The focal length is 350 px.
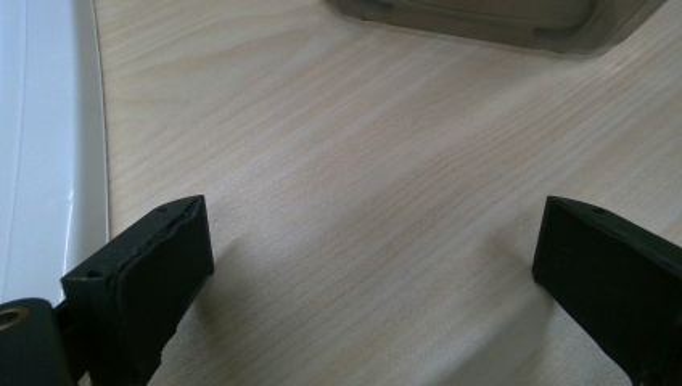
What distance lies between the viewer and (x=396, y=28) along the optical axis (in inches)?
5.61

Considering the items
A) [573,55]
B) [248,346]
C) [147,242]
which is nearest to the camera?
[147,242]

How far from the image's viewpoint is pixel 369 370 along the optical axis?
0.286 ft

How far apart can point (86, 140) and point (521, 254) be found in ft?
0.454

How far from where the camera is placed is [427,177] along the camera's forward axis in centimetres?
11.1

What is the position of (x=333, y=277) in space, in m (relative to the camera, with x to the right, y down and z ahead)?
(-0.002, 0.024, 0.098)

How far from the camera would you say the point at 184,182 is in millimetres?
112

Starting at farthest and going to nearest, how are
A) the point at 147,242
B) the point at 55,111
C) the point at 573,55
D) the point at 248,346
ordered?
the point at 573,55 > the point at 55,111 > the point at 248,346 > the point at 147,242

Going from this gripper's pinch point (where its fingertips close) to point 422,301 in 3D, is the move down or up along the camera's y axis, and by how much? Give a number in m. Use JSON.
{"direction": "down", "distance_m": 0.023}

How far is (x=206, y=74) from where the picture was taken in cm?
13.2

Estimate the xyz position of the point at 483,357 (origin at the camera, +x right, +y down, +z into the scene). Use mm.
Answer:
(37, 42, 88)

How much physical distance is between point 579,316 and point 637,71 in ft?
0.361

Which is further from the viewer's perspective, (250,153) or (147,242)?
(250,153)

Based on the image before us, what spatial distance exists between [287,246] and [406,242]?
0.035 metres

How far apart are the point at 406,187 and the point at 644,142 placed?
83mm

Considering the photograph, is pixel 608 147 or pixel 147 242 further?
pixel 608 147

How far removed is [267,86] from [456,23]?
0.080 meters

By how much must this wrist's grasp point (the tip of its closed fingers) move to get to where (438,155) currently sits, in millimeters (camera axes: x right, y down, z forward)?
(22, -19, 3)

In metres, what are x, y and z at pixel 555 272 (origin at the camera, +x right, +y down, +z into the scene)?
(0.049, 0.018, 0.079)

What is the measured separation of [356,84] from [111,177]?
0.089m

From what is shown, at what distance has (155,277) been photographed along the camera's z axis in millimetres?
65

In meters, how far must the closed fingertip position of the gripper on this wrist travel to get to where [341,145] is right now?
0.025

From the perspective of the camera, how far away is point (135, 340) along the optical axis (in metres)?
0.060

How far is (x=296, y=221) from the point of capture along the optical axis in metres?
0.105

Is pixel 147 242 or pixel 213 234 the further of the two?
pixel 213 234

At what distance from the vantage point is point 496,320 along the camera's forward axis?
0.302ft

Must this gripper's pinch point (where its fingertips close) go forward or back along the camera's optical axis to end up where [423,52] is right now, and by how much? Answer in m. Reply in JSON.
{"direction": "forward", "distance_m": 0.024}
